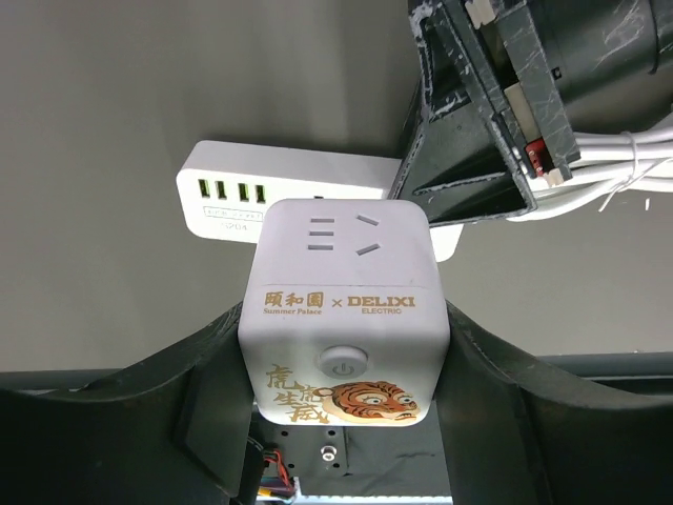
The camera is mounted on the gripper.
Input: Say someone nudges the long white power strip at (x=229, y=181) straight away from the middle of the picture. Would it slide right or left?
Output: left
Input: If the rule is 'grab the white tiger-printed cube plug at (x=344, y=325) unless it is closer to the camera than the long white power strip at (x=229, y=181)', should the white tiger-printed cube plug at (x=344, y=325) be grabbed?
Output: no
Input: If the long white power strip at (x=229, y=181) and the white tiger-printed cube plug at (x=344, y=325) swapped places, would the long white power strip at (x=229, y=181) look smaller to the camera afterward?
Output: no
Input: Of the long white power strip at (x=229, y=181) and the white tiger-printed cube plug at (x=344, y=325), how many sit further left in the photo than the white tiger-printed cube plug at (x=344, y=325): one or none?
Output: one
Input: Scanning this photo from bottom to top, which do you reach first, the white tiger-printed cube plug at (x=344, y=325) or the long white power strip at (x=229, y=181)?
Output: the white tiger-printed cube plug
